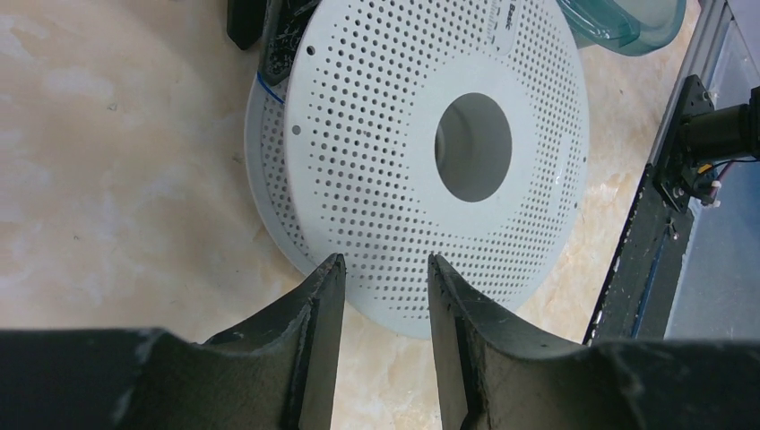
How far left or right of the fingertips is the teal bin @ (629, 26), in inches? Roughly 7.1 in to the right for the teal bin @ (629, 26).
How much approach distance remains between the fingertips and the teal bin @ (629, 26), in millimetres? Still 209 mm.
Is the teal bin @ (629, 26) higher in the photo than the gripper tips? Yes.
